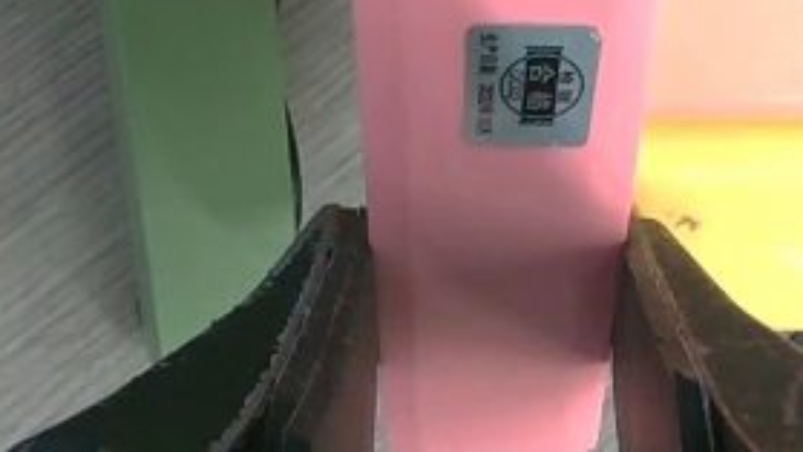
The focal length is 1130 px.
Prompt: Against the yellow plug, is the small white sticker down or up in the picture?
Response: up

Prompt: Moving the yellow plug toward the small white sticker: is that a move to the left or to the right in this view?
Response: left

